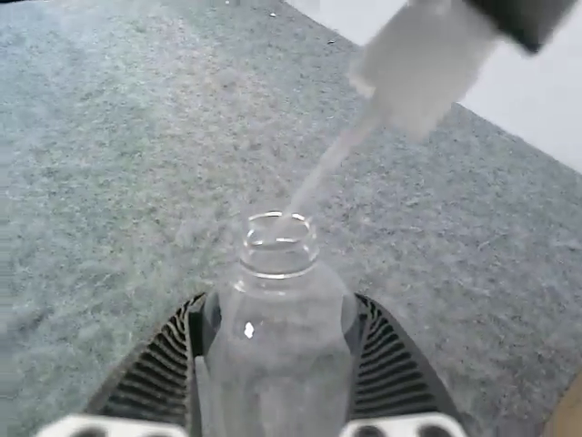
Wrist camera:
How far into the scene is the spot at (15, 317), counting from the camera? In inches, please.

In this image, the depth of the spot at (15, 317) is roughly 8.3 inches.

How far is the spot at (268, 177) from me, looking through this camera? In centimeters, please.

The depth of the spot at (268, 177) is 30.1 centimeters.

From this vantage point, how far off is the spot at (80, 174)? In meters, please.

The distance from the camera to the spot at (80, 174) is 0.277 meters.

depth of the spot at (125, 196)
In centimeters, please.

The depth of the spot at (125, 196) is 27.1 centimeters.

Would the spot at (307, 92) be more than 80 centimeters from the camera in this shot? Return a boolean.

False

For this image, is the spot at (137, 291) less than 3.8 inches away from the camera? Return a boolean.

False

